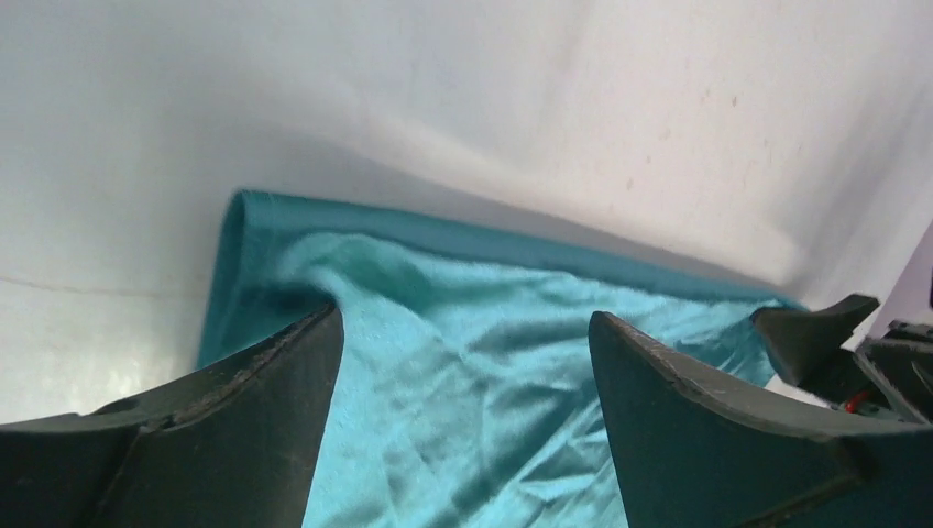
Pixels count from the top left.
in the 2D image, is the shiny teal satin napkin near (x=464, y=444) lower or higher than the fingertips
In the 2D image, the shiny teal satin napkin near (x=464, y=444) appears lower than the fingertips.
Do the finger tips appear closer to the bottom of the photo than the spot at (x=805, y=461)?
No.
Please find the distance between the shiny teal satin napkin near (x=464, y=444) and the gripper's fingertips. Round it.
Distance is 10 centimeters.
